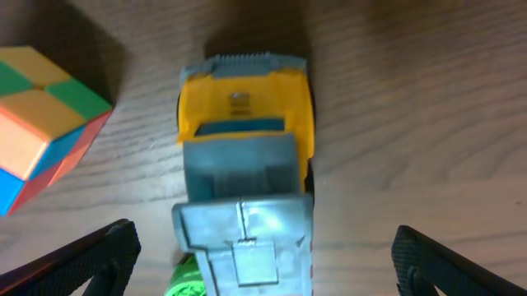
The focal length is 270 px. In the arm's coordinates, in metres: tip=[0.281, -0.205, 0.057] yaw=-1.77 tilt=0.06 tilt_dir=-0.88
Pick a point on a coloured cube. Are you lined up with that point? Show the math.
Coloured cube: pixel (53, 112)
Where the gripper would land: (260, 244)
Gap right in the picture ≈ -0.089 m
Gap up in the picture ≈ 0.039 m
Picture right, in the arm's axes = (cos(yaw), sin(yaw)) = (cos(-1.77), sin(-1.77)) = (-0.198, -0.980)
Picture up, in the arm's axes = (-sin(yaw), cos(yaw)) = (0.980, -0.198)
Move = gap right * picture right + gap up * picture up = -0.089 * (-0.198, -0.980) + 0.039 * (0.980, -0.198) = (0.056, 0.079) m
Target = tip + move = (0.281, -0.205) + (0.056, 0.079) = (0.337, -0.126) m
Distance to move = sqrt(0.056^2 + 0.079^2) = 0.097 m
Lined up (within 0.02 m)? 0.097 >= 0.02, so no
